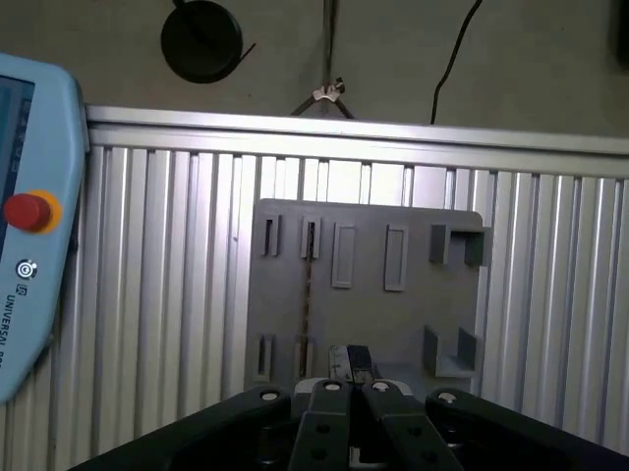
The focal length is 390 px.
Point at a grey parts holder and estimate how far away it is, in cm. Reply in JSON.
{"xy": [394, 270], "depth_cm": 34.5}
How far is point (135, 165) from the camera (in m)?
0.35
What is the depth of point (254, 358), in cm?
33.4
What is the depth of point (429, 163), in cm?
35.8
